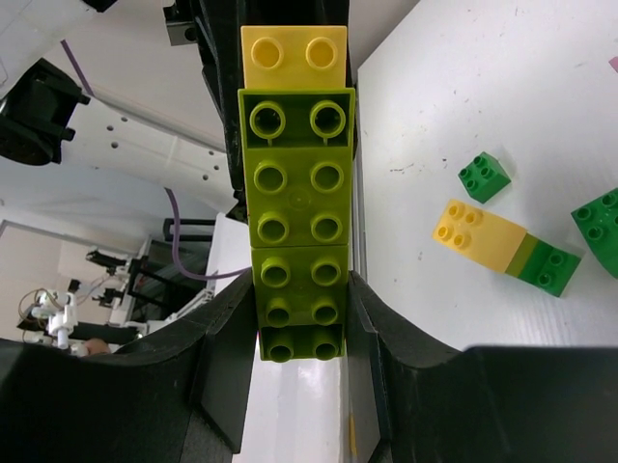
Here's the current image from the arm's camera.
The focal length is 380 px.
Is the dark green lego at (484, 177) too wide to fit between gripper fingers that open to 2cm?
=> yes
Based on the image, is the yellow brick at (484, 236) less than 1cm across?
=> no
Which side of the image should the yellow brick at (484, 236) move toward to become horizontally centred?
=> left
